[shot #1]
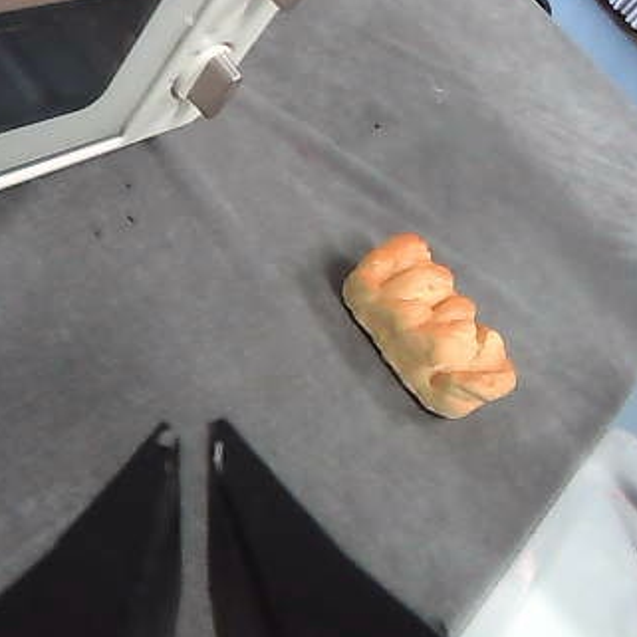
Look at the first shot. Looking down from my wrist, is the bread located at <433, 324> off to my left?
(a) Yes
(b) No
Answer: (b) No
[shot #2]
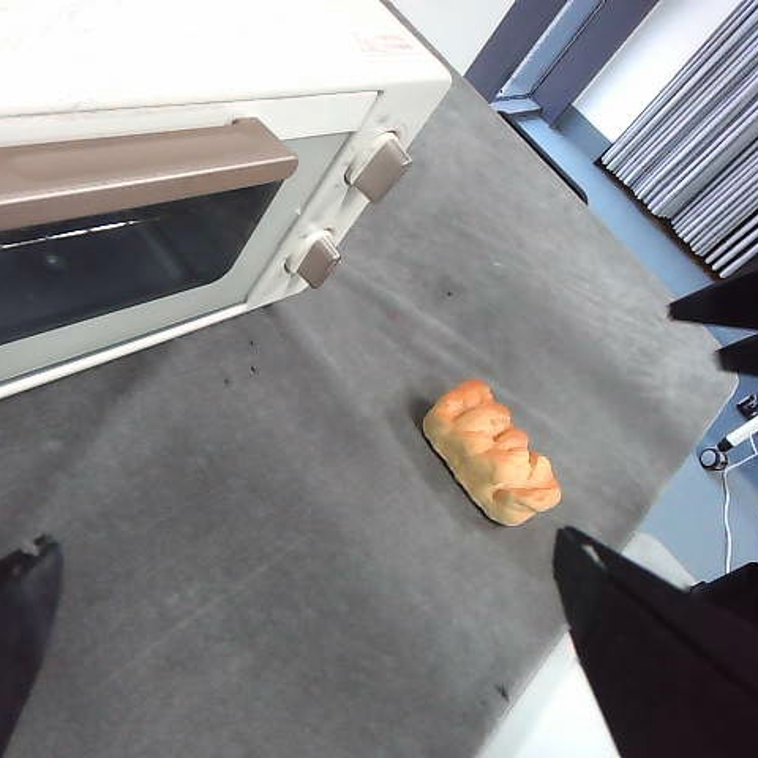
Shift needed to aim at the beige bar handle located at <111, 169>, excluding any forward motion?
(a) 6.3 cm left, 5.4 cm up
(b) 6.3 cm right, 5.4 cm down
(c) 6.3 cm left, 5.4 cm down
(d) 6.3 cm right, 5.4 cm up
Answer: (a) 6.3 cm left, 5.4 cm up
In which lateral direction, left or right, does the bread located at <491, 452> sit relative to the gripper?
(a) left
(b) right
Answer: (b) right
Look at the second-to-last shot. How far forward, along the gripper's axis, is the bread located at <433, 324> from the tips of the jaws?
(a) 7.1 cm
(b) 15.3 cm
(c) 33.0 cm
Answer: (c) 33.0 cm
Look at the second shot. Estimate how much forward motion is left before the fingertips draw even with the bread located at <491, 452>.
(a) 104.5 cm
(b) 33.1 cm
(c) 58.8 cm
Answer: (b) 33.1 cm
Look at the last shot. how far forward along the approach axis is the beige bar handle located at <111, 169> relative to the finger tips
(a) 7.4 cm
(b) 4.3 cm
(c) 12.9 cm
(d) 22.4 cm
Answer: (c) 12.9 cm
